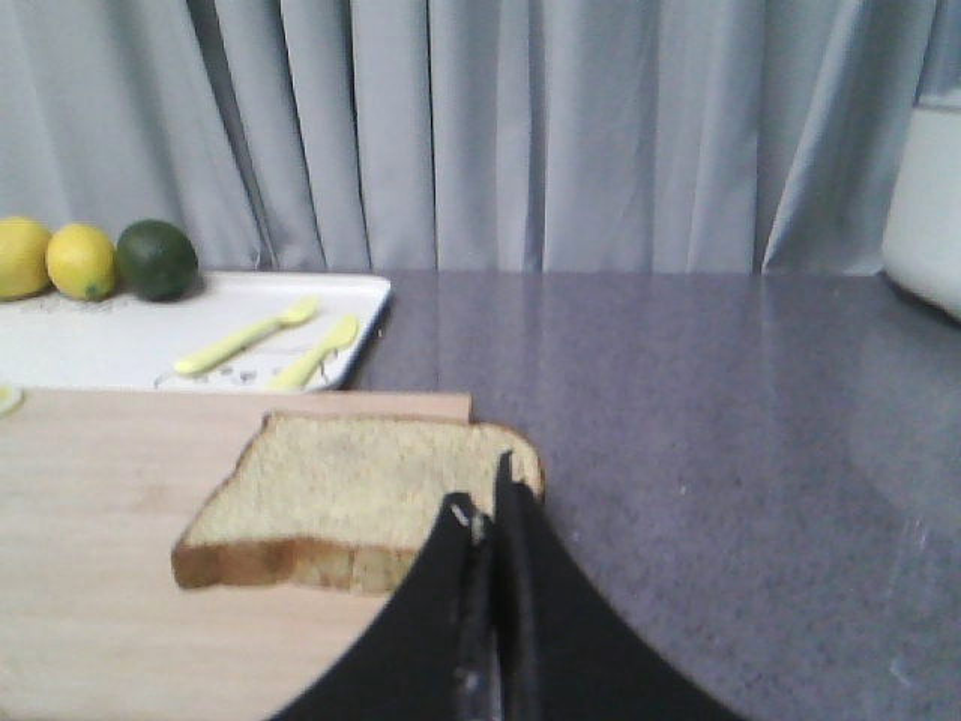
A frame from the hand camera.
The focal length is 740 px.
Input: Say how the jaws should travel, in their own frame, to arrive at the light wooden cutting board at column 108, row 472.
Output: 18.6 cm to the left, then 11.8 cm down, then 22.2 cm forward.
